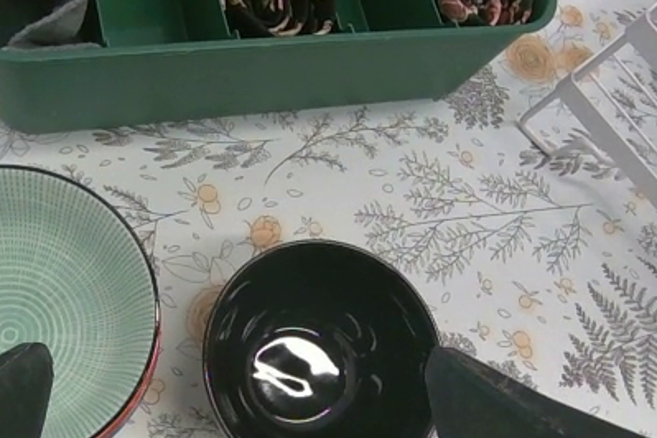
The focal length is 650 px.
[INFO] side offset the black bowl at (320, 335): Right 3.9 cm
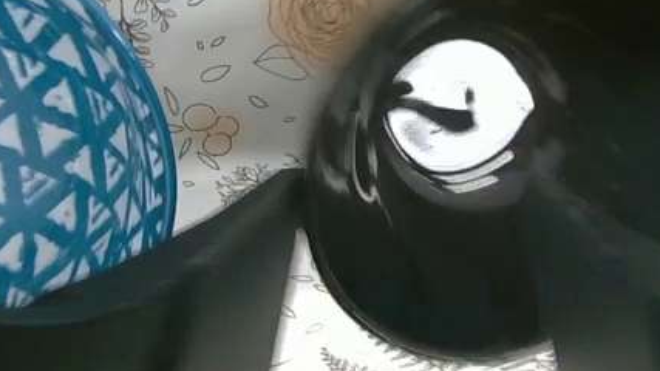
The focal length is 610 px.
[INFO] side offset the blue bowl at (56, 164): Left 9.3 cm
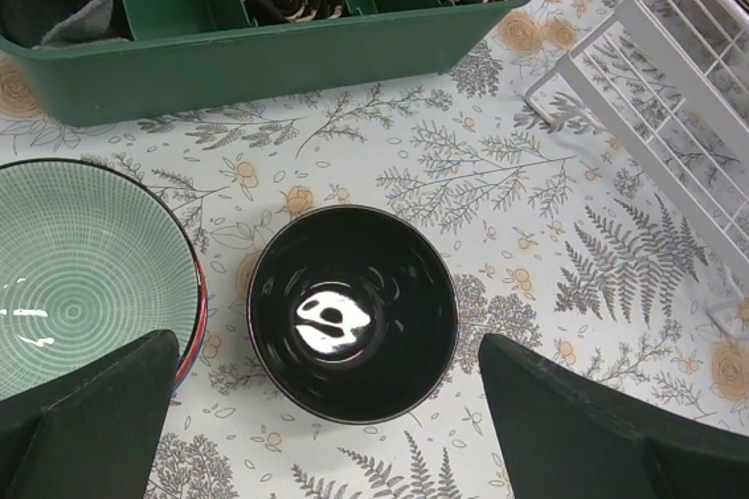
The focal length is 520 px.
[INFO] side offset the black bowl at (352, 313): Right 1.3 cm
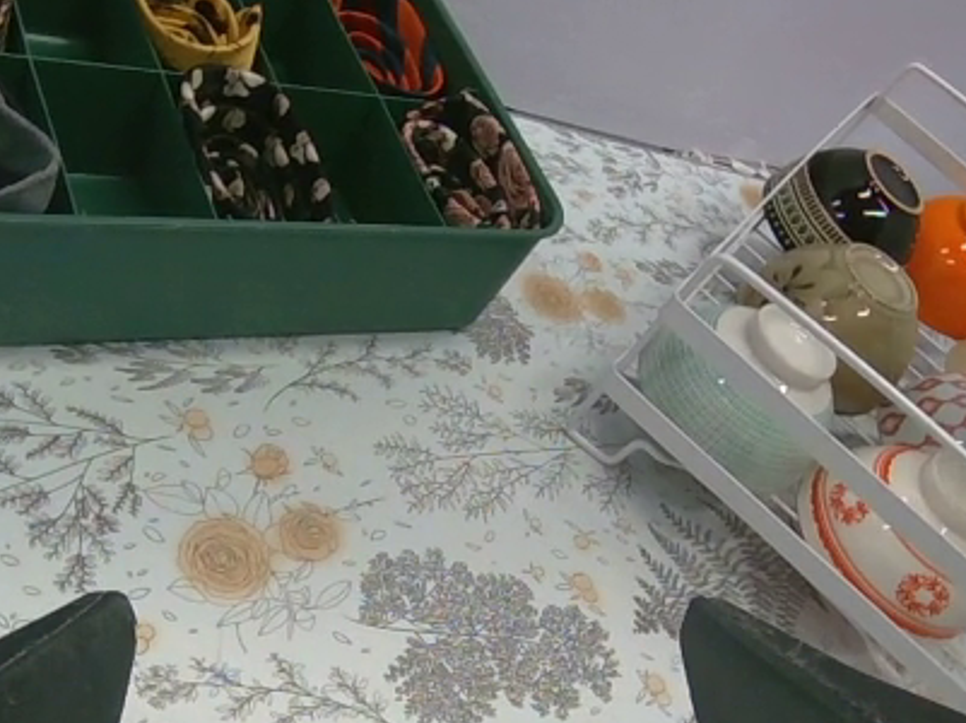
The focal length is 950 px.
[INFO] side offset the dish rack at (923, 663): Right 24.7 cm
